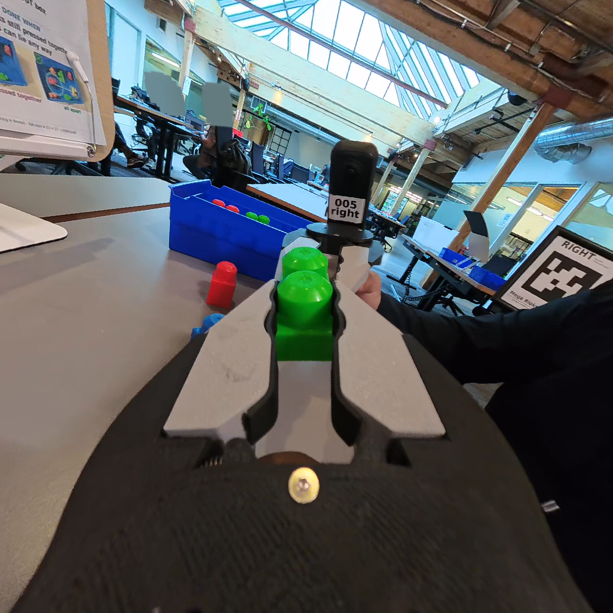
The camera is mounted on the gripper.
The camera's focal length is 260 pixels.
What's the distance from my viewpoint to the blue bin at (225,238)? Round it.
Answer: About 43 cm
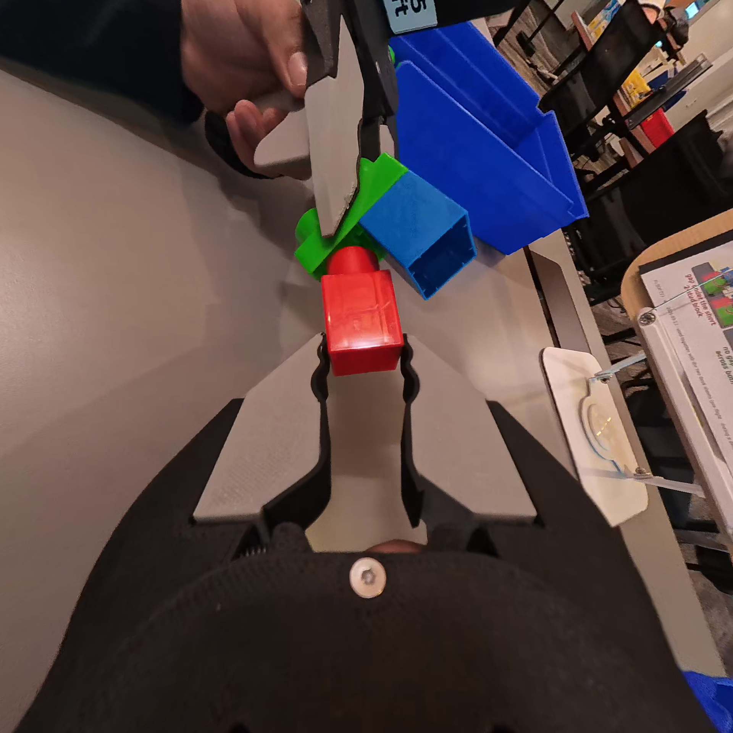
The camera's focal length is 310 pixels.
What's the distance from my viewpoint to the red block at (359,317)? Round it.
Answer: About 13 cm
